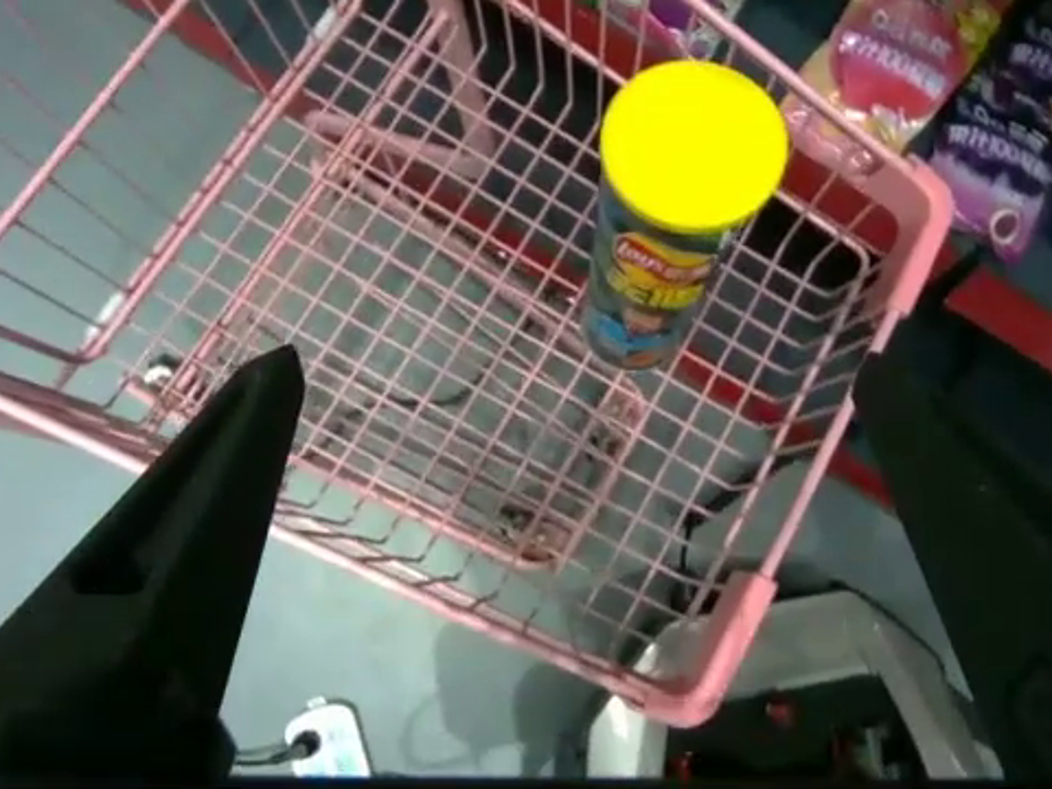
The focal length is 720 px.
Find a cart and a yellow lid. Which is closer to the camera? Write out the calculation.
Cart: pixel (163, 185), depth ≈ 112.0 cm
Yellow lid: pixel (693, 139), depth ≈ 26.8 cm
Compare the depths: 26.8 < 112.0
Closer to the camera: yellow lid
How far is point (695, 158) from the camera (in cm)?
26.7
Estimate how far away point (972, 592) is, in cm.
9.8
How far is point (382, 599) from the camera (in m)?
1.020
